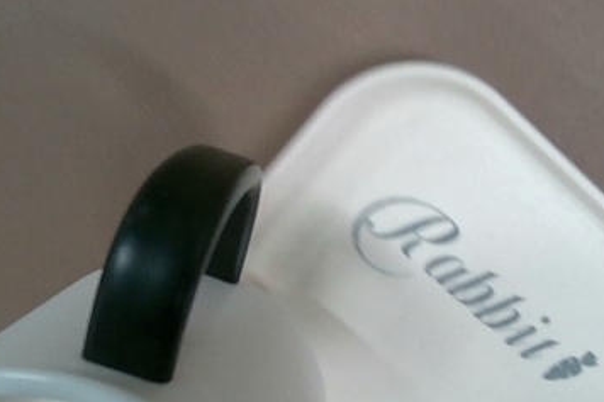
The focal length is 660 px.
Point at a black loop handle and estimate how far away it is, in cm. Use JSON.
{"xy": [187, 224], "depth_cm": 11.3}
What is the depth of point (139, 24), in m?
0.194
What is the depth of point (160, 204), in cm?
11.3
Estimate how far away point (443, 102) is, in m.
0.185
